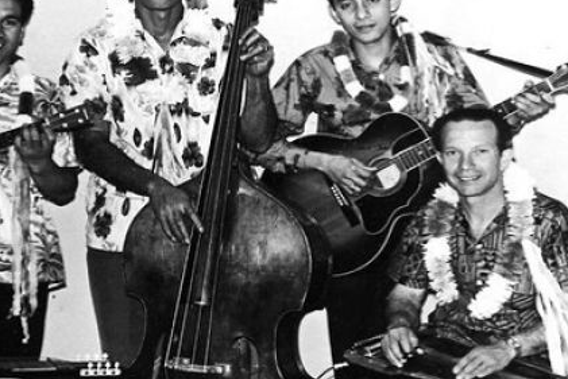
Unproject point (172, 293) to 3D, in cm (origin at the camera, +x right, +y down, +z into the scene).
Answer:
(-31, 29, 373)

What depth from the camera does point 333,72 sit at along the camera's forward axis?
14.2ft

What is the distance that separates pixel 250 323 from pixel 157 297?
29 centimetres

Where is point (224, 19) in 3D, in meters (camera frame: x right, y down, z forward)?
(-0.20, -0.57, 4.53)

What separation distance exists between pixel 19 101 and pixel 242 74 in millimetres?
832

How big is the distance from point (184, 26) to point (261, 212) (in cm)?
84

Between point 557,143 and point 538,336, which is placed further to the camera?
point 557,143

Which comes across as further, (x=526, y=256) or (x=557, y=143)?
(x=557, y=143)

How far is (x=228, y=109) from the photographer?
379 cm

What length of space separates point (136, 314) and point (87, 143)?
0.55 m

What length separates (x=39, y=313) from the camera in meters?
4.22

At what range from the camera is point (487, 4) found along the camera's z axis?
15.2ft

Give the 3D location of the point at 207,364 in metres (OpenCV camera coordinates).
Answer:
(-0.21, 0.47, 3.62)

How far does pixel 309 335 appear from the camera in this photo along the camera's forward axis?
15.5 ft

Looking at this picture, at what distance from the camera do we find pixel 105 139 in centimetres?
416

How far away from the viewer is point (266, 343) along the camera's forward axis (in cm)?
360

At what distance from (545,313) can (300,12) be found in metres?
1.50

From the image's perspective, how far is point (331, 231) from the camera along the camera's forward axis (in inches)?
163

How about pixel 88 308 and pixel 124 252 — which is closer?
pixel 124 252

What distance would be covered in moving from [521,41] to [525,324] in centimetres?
121

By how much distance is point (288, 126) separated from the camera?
435 cm
